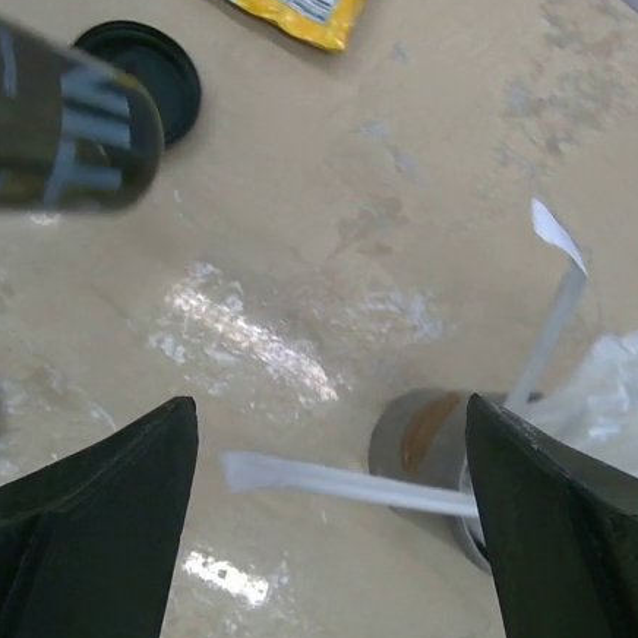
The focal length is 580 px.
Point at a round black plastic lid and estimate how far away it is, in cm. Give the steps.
Location: (130, 46)
Opposite edges: (107, 23), (196, 121)
Apparent span = sqrt((196 - 107)^2 + (121 - 23)^2) = 132 px
True span: about 8.7 cm
Distance = focal length * true span / apparent span = 580 * 8.7 / 132 = 38.2 cm
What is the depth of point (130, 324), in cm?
40.5
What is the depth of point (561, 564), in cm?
8.8
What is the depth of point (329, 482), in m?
0.23
